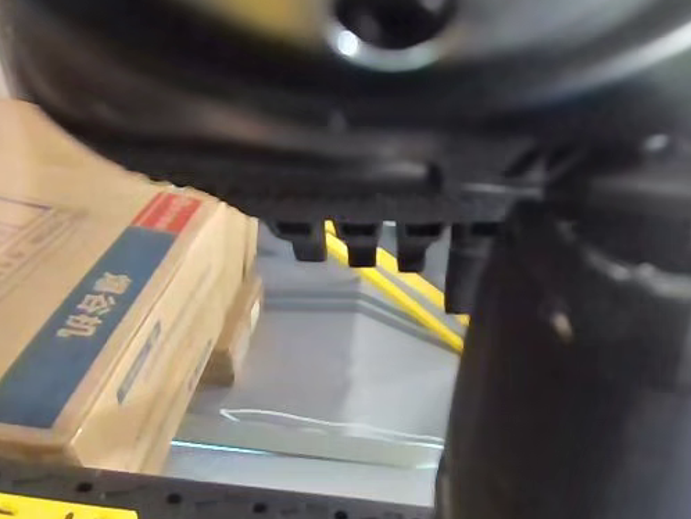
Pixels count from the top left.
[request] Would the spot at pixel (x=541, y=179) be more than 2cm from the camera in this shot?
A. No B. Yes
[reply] B
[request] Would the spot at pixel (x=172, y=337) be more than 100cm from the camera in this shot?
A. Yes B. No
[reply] B
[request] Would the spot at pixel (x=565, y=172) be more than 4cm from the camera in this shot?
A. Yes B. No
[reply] A
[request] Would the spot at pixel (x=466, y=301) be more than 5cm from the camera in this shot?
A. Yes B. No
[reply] A
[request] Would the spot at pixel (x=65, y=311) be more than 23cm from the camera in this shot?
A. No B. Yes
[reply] B
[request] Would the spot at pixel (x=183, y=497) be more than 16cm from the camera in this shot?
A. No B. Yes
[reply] B
